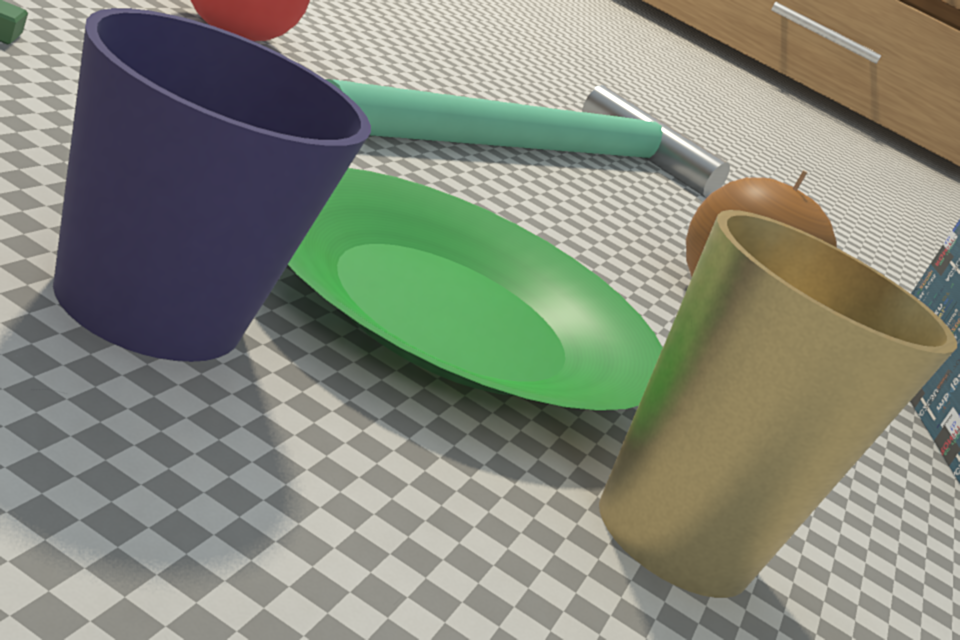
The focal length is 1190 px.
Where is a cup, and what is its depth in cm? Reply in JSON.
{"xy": [762, 401], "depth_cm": 31.5}
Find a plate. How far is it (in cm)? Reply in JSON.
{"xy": [474, 296], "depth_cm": 46.0}
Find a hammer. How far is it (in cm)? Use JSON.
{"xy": [541, 128], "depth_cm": 68.2}
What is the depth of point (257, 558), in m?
0.28
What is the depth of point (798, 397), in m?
0.31
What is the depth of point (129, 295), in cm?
32.1
